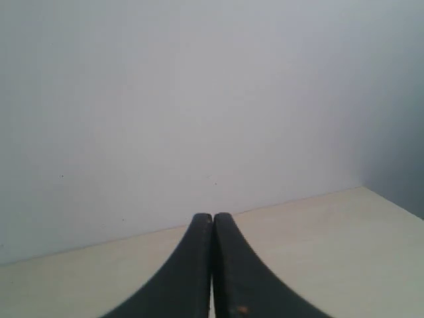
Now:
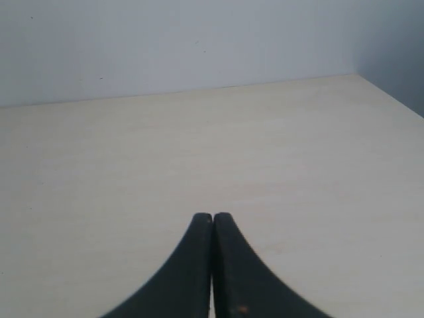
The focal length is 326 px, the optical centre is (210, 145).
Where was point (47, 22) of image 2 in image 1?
[74, 179]
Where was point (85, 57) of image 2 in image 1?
[107, 204]
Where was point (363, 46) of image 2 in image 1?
[360, 161]
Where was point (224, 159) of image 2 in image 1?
hidden
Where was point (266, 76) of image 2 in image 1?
[275, 198]
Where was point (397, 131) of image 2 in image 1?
[414, 246]
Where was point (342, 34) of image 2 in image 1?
[337, 154]
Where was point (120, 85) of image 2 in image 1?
[139, 224]
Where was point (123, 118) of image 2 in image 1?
[143, 259]
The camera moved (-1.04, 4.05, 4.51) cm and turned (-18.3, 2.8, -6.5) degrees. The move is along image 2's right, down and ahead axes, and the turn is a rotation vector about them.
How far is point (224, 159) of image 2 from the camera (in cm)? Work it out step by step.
Match in image 1: hidden, so can't triangulate
Estimated depth ≈ 46.6 cm
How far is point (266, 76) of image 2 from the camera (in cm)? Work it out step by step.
Match in image 1: (275, 198)
Lens distortion: small
Corrected for the turn = (275, 198) rotated by (18.3, -2.8, 6.5) degrees = (258, 99)
Shift in y = 99 - 76 = 23 px
Pixels from centre = 99 - 145 = -46 px
Depth = (focal length · move down - pixels from centre · move ahead) / shift = (326 · 4.05 - (-46) · 4.51) / 23 = (1320.3 - (-207.46)) / 23 = 1527.76 / 23 = 66.4 cm
